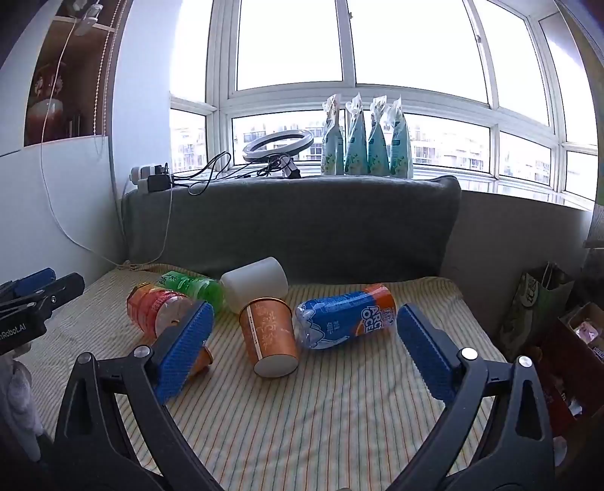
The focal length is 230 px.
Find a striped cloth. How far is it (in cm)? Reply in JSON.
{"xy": [344, 422], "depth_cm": 17.2}
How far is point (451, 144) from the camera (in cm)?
102.0
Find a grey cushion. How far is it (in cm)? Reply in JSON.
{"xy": [336, 229], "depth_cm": 44.5}
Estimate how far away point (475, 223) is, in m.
0.396
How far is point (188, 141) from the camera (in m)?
0.971
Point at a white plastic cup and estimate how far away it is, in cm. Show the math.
Pixel: (263, 278)
Opposite edges: (224, 296), (284, 274)
Apparent size = sqrt((284 - 224)^2 + (296 - 274)^2) = 64 px
True size ≈ 10.0 cm
Distance from the camera = focal length * true size / apparent size = 230 * 10.0 / 64 = 35.9 cm
